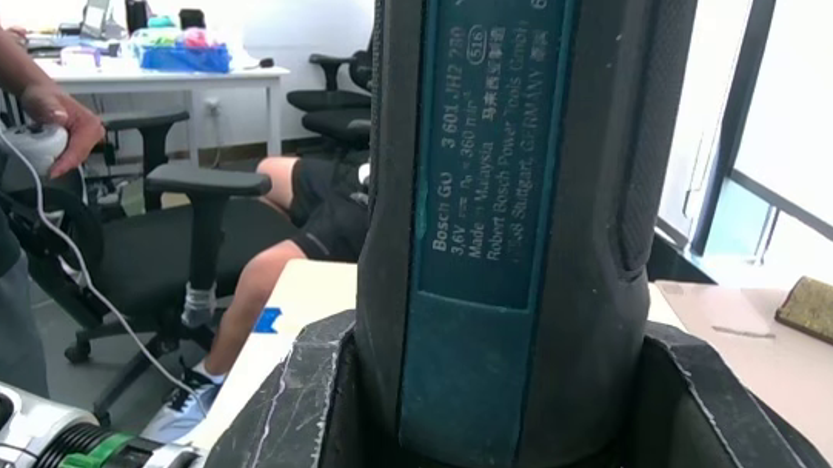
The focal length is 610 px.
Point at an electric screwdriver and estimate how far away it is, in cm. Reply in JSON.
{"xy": [535, 14], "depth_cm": 5.8}
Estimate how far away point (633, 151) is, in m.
0.063
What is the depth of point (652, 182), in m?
0.065
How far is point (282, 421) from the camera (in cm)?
6.3
